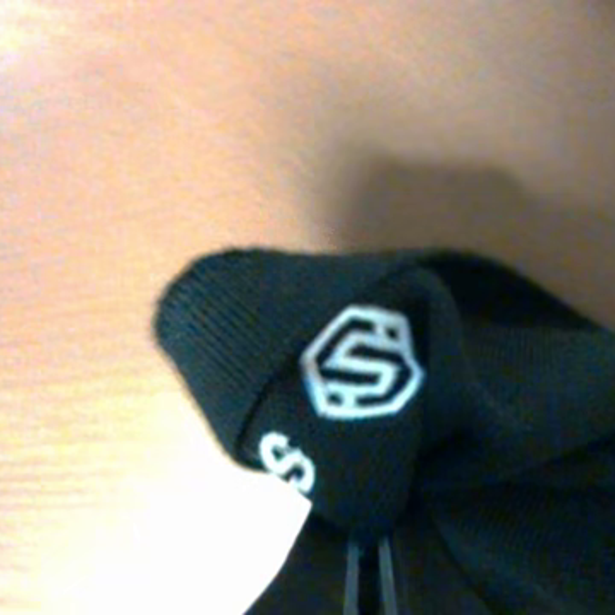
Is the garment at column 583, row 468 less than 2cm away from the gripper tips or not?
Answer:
no
